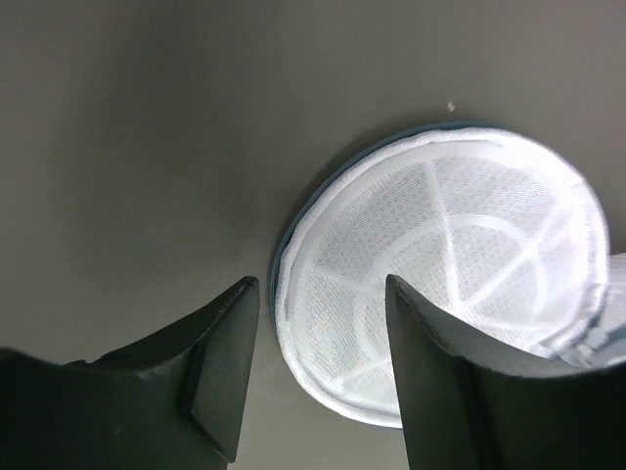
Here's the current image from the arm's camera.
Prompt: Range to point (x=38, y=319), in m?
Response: 0.146

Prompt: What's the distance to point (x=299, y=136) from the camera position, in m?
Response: 0.153

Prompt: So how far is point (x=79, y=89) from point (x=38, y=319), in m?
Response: 0.088

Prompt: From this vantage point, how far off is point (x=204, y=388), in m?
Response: 0.083

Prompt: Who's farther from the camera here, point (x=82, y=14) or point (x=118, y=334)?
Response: point (x=118, y=334)

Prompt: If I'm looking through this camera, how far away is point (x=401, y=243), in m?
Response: 0.183

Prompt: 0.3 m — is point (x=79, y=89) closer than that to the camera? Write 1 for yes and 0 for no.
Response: 1

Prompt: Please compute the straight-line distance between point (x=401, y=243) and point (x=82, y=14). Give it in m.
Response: 0.149

